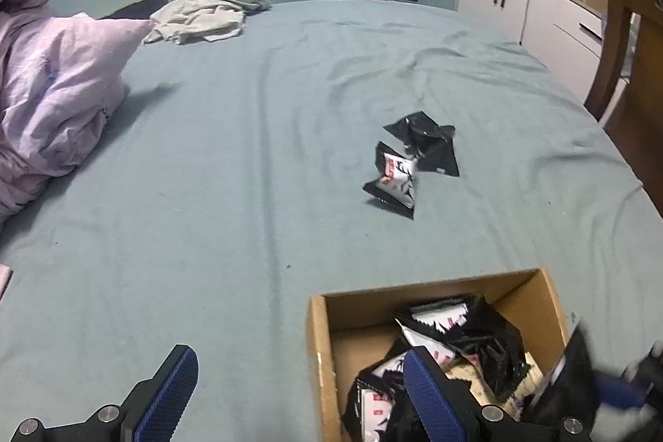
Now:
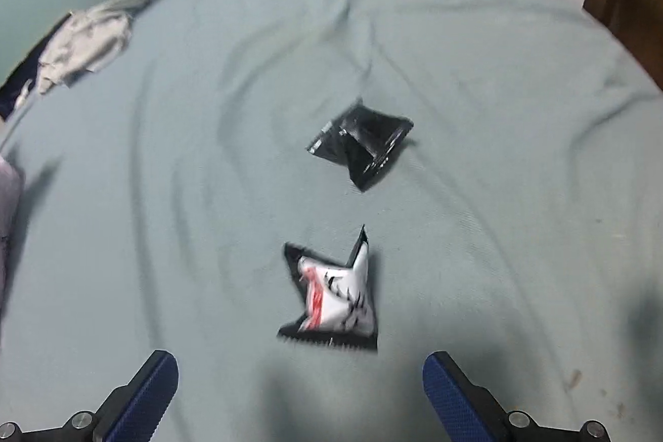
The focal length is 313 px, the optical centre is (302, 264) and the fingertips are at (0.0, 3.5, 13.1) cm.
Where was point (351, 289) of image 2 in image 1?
[409, 169]
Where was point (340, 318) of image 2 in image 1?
[402, 181]
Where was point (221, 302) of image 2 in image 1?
[320, 177]
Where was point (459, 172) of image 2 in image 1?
[466, 156]
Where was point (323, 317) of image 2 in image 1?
[394, 177]
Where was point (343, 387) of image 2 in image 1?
[392, 233]
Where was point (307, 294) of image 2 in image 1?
[385, 166]
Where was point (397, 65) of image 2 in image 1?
[439, 101]
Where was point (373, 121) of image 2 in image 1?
[427, 122]
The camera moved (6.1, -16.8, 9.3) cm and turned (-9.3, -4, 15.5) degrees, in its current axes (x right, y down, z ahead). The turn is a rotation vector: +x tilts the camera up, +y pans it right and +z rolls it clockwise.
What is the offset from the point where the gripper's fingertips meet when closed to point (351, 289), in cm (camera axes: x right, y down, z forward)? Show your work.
Same point in image 1: (409, 169)
Lens distortion: too large to triangulate
Estimated depth: about 15.1 cm
Right of the camera = (x - centre x) * depth / focal length = (351 - 302) * 15.1 / 313 = 2.4 cm
Down from the camera = (y - centre y) * depth / focal length = (289 - 264) * 15.1 / 313 = 1.2 cm
Offset = (right, down, depth) - fingertips = (2.4, 1.2, 15.1) - (0.0, 3.5, 13.1) = (2.4, -2.3, 2.0) cm
Between the fingers? no
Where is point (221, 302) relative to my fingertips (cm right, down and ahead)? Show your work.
Same point in image 1: (320, 177)
Lens distortion: small
Without the rotation = (320, 177) rotated by (9.3, 4, -15.5) degrees = (311, 114)
Disparity in y = 114 - 302 = -188 px
Pixels from centre = 114 - 264 = -150 px
Depth = (focal length * move down - pixels from centre * move ahead) / disparity = (313 * (-16.8) - (-150) * 9.3) / (-188) = (-5258.4 - (-1395)) / (-188) = -3863.4 / (-188) = 20.6 cm
Right of the camera: about -5.5 cm
Down from the camera: about 2.6 cm
Offset = (right, down, depth) - fingertips = (-5.5, 2.6, 20.6) - (0.0, 3.5, 13.1) = (-5.5, -0.9, 7.5) cm
Between the fingers? no
